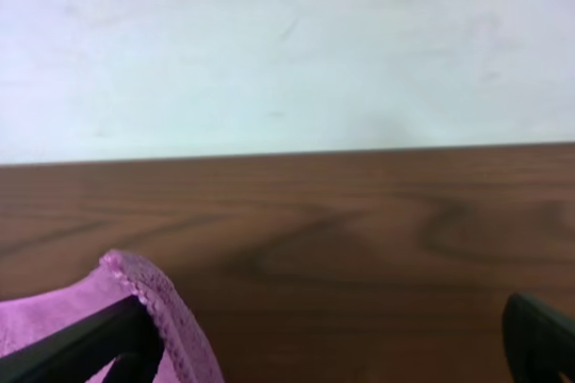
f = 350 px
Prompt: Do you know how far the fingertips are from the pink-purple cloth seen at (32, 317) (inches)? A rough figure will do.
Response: 9 inches

